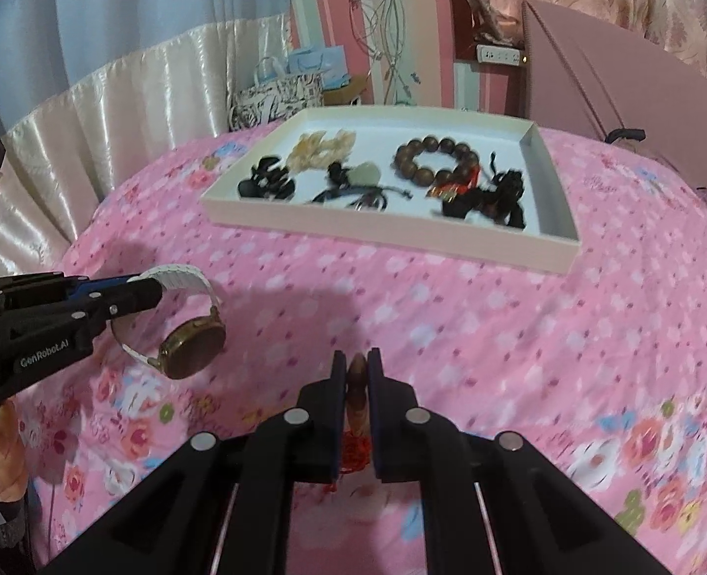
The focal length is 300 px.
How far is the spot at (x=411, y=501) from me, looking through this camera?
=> Its depth is about 115 millimeters.
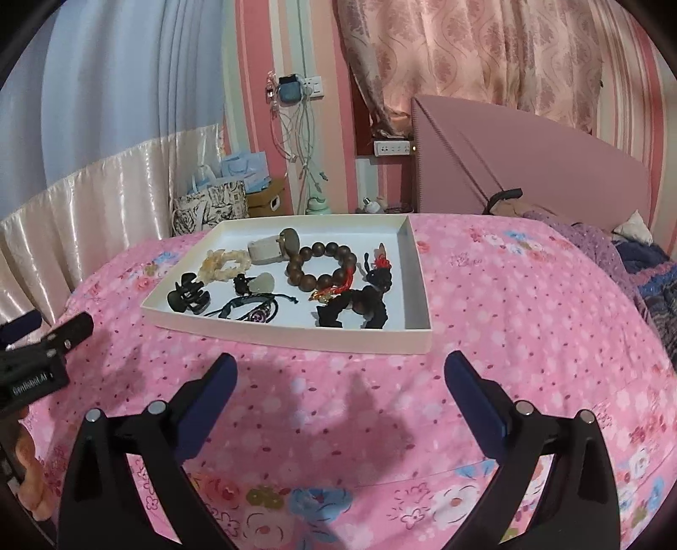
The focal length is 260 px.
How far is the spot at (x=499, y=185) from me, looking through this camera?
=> Its depth is about 869 millimeters.
